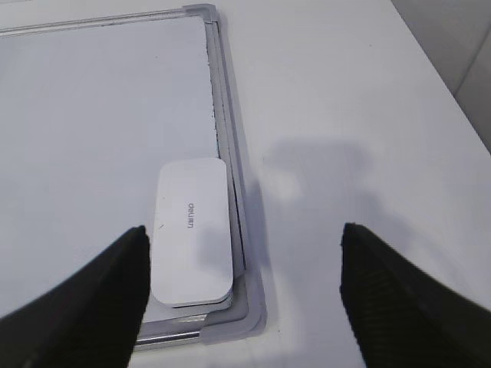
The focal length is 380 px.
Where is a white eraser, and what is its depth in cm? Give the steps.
Pixel: (192, 230)
Edges: (152, 233), (229, 231)
Size in pixels = √((229 - 152)² + (233 - 231)²) = 77 px
Physical size ≈ 6.1 cm
Distance from the camera = focal length · physical size / size in pixels = 380 · 6.1 / 77 = 30.1 cm
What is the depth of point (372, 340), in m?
0.10
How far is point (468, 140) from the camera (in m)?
0.39
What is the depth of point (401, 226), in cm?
33.3
